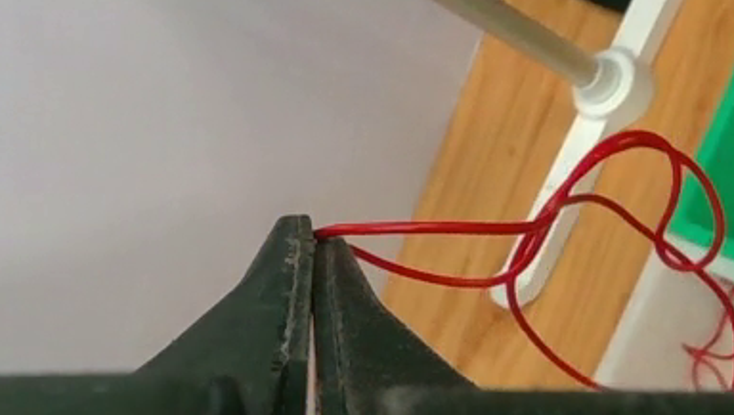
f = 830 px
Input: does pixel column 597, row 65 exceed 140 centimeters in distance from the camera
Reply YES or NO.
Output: NO.
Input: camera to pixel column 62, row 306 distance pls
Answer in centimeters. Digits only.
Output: 65.7
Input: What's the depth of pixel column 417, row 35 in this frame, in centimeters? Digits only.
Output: 76.6
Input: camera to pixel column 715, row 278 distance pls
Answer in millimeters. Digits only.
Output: 516
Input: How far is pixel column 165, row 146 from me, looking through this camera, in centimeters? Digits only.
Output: 66.7
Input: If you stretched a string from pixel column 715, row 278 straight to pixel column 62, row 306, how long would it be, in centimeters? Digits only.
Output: 47.9
